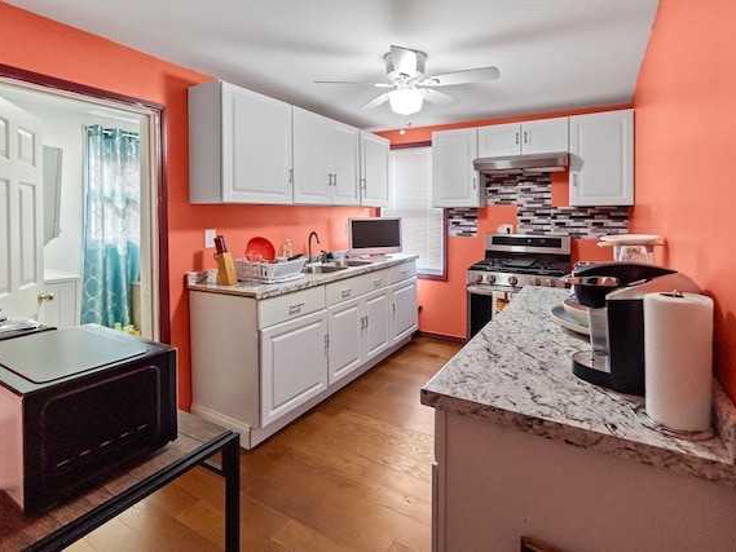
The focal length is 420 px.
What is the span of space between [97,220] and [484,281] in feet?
11.1

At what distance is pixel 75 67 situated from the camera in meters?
2.08

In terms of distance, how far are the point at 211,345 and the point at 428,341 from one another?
2.43 metres

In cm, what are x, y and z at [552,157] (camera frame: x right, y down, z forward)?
(147, -95, 337)

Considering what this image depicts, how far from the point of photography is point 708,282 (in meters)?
0.97

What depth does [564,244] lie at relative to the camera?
145 inches

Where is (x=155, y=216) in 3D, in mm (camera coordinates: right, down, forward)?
(-1240, -348, 2466)

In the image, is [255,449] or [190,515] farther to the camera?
[255,449]

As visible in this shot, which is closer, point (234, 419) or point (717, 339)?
point (717, 339)

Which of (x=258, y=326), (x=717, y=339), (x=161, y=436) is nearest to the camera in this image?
(x=717, y=339)

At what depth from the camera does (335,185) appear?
347cm

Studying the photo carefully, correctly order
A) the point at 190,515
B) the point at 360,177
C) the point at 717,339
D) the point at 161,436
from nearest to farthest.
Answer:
the point at 717,339 < the point at 161,436 < the point at 190,515 < the point at 360,177

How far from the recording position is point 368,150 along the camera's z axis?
3928 millimetres

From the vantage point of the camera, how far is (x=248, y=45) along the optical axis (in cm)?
231

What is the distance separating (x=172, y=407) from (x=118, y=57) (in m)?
2.09

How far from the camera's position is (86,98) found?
7.03 ft

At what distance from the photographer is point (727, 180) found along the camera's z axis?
2.69ft

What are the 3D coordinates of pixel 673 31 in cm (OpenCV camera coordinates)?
(108, -87, 150)

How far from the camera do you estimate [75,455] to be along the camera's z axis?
2.92 feet

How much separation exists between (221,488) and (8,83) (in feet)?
6.91

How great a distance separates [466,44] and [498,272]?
1.89 m

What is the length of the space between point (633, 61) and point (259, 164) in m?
2.37
